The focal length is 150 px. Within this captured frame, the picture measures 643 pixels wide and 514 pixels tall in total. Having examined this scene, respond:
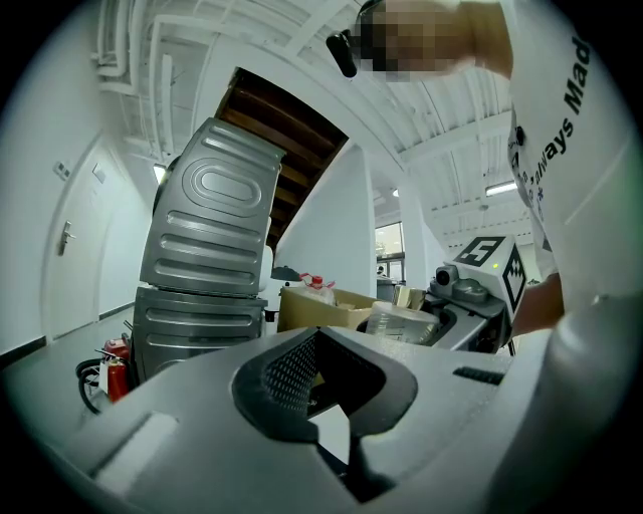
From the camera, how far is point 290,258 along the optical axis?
2.088 m

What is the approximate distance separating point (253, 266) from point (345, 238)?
0.939 m

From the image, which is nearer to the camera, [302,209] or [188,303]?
[188,303]

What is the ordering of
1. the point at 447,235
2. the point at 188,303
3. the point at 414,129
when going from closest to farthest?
the point at 188,303, the point at 414,129, the point at 447,235

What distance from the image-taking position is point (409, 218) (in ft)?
5.742

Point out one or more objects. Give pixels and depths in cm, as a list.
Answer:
- bottle (400, 321): 11.1 cm

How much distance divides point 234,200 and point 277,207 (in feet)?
4.587

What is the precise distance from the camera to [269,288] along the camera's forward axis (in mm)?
1270

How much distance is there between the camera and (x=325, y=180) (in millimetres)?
1790

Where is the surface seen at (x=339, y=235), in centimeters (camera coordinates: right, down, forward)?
(16.4, -20.3, 145.1)

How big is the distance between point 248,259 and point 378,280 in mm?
1086

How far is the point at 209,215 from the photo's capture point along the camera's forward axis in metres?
0.516

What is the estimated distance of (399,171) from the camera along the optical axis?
1.613m

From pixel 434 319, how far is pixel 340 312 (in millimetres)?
520

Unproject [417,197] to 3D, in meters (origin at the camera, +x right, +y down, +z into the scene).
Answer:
(1.247, -0.775, 1.722)

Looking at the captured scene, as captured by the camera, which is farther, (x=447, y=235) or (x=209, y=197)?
(x=447, y=235)

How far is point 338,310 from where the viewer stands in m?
0.609

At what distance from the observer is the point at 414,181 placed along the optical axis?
5.766 feet
